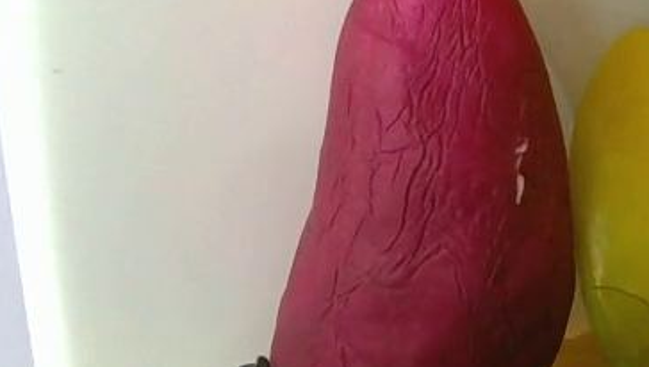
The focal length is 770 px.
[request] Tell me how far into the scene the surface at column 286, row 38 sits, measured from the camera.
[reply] 12.1 cm
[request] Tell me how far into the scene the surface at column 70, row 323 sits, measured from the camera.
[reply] 13.7 cm
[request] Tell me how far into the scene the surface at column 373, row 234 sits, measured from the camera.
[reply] 11.4 cm
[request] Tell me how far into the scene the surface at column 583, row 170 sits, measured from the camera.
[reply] 13.2 cm
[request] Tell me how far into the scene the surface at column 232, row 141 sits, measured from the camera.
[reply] 12.8 cm
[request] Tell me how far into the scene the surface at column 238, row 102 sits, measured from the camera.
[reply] 12.5 cm
